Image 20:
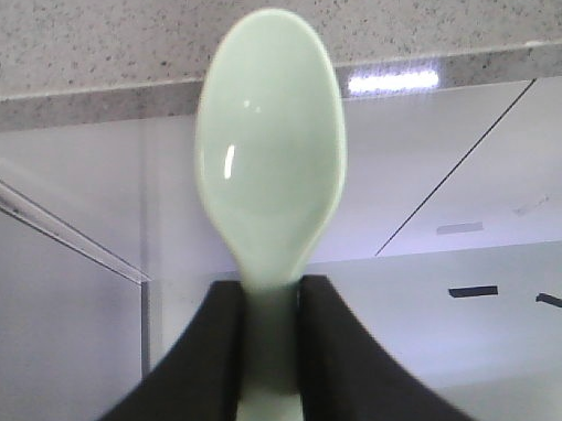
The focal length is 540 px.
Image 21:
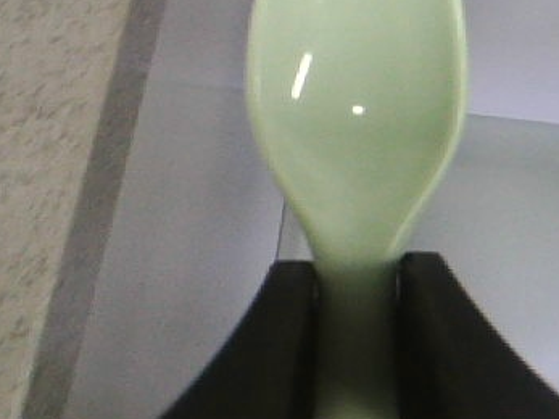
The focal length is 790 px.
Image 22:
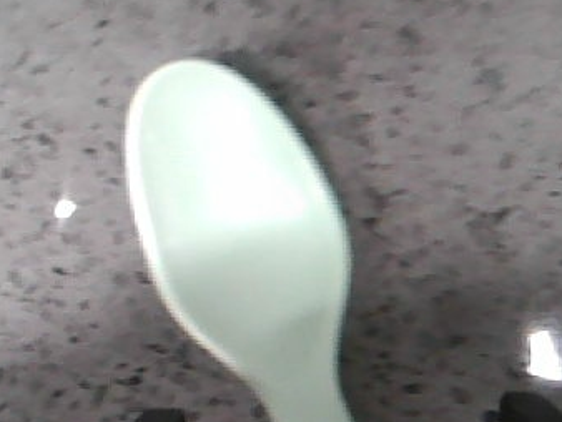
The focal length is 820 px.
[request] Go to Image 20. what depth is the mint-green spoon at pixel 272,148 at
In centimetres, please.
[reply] About 11.8 cm.
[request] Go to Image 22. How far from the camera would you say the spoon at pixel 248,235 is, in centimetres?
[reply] About 13.5 cm.
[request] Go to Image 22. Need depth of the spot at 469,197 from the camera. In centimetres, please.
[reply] About 14.3 cm.
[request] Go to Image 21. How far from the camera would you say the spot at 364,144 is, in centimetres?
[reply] About 12.4 cm.
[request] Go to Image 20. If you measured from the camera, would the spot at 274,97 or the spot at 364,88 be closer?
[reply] The spot at 274,97.
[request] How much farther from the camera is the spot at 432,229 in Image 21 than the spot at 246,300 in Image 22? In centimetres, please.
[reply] 94.5 cm.
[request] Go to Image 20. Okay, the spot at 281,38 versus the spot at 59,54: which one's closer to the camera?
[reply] The spot at 281,38.
